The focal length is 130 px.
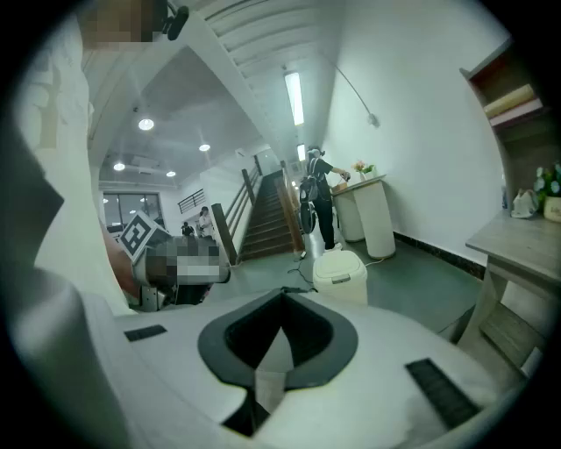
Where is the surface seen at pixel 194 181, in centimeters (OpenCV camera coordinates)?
(-510.3, -233.4, 690.0)

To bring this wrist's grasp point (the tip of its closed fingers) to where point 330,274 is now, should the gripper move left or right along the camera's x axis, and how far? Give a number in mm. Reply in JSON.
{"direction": "right", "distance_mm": 208}

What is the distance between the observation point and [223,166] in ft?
11.85

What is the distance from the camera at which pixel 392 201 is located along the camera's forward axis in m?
1.25

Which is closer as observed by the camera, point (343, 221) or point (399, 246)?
point (399, 246)

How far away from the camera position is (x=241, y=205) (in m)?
3.70

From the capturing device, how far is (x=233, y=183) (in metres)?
3.83

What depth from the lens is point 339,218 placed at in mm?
1957

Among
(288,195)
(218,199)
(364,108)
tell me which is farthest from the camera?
(218,199)

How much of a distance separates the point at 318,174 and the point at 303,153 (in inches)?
98.59

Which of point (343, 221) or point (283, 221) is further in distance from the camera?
point (283, 221)

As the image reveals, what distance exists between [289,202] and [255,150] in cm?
504.6

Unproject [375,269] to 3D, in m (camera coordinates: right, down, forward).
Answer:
(0.865, 0.447, 1.001)

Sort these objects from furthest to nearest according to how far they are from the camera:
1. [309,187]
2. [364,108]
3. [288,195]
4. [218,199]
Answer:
1. [218,199]
2. [288,195]
3. [309,187]
4. [364,108]

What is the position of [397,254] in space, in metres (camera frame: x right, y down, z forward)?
(1.176, 0.345, 1.041)

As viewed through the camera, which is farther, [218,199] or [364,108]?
[218,199]

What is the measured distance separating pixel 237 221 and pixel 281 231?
1152 mm

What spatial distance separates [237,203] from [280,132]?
220.7cm

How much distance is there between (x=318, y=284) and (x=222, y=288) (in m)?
1.68

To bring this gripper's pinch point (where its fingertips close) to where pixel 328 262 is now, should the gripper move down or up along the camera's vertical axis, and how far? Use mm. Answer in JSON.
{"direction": "down", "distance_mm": 147}

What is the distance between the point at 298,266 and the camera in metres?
1.71

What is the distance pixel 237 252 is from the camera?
276.1 centimetres

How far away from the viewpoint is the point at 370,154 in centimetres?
137.2

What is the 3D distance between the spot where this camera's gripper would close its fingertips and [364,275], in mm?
479

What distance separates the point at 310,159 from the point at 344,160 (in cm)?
97.6

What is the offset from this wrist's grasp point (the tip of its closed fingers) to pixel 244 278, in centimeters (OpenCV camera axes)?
(-52.6, 81.5, 173.4)

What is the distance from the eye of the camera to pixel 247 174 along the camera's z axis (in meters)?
4.76
